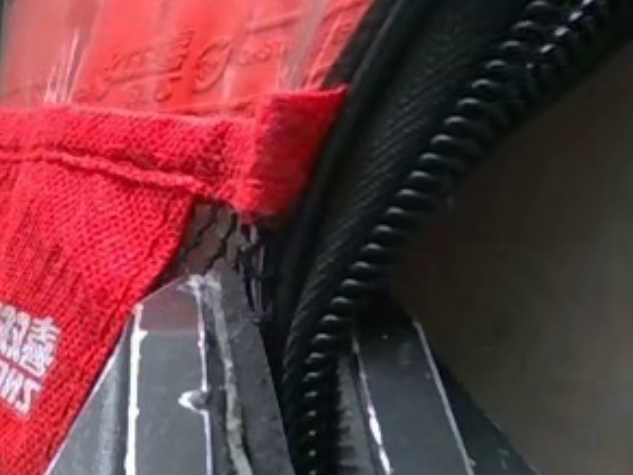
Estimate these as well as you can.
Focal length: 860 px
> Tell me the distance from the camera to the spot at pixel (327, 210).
about 0.076 m
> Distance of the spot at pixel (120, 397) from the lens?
about 0.067 m
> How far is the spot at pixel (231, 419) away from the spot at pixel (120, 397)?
about 0.009 m
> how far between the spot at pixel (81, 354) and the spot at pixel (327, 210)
about 0.049 m
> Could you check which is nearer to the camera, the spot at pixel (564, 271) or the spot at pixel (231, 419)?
the spot at pixel (231, 419)
